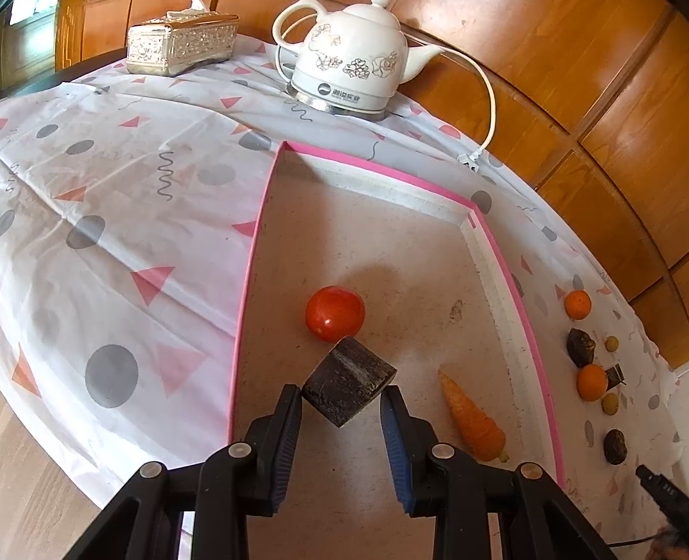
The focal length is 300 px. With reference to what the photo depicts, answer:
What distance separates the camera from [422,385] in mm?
158

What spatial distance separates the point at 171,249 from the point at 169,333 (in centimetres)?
5.5

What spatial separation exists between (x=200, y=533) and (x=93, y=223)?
194mm

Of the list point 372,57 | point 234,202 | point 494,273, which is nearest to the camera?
point 234,202

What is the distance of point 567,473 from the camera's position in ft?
0.525

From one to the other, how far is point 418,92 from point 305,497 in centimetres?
55.8

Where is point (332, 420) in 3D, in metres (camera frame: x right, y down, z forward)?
(-0.005, 0.054, 0.107)

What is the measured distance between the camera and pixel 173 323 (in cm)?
13.0

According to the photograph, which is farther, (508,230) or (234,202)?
(508,230)

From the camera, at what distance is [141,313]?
0.126 m

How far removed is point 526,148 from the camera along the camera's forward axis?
0.417 metres

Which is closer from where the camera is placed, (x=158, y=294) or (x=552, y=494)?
(x=552, y=494)

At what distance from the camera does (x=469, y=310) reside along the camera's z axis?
0.213 m

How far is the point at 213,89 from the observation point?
306 mm

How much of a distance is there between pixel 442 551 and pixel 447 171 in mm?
348

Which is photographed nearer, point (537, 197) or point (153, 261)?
point (153, 261)

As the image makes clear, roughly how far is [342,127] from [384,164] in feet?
0.221

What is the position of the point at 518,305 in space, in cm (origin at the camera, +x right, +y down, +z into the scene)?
(13.1, 1.6, 19.9)

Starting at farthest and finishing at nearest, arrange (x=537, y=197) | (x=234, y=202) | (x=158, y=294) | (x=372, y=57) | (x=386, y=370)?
(x=537, y=197) > (x=372, y=57) > (x=234, y=202) > (x=158, y=294) > (x=386, y=370)

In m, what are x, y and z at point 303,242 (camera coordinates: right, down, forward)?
(-0.026, -0.024, 0.190)

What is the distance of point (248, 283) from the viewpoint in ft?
0.411

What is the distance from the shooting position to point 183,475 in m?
0.060

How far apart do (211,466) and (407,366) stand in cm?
12.4
